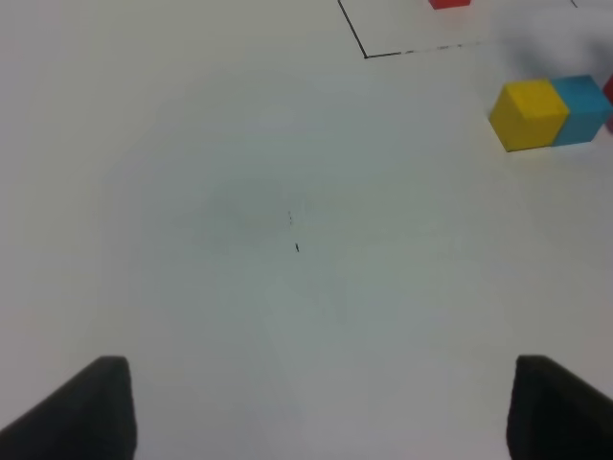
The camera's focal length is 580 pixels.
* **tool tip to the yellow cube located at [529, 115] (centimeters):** 37.7
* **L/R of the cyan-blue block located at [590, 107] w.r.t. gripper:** right
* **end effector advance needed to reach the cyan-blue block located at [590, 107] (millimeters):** 350
